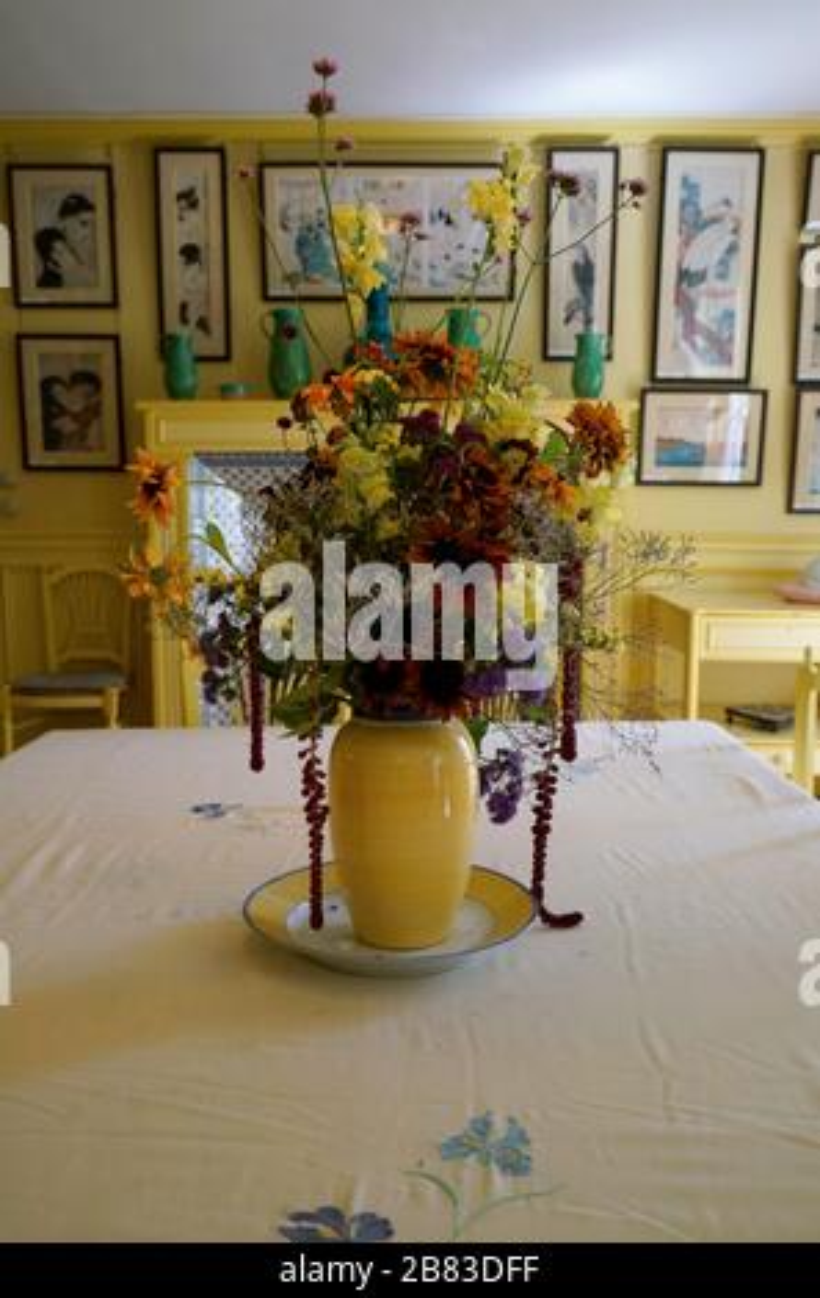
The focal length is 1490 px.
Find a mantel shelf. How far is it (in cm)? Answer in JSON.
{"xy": [247, 426], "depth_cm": 396.2}
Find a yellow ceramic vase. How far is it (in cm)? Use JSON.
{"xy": [404, 827], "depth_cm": 155.6}
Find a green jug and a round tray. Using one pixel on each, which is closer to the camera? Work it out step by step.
Green jug: pixel (285, 352), depth ≈ 404.3 cm
Round tray: pixel (349, 954), depth ≈ 156.4 cm
Depths: 156.4 < 404.3
Closer to the camera: round tray
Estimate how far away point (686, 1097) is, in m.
1.352
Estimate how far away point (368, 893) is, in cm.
158.3
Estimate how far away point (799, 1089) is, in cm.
136.3
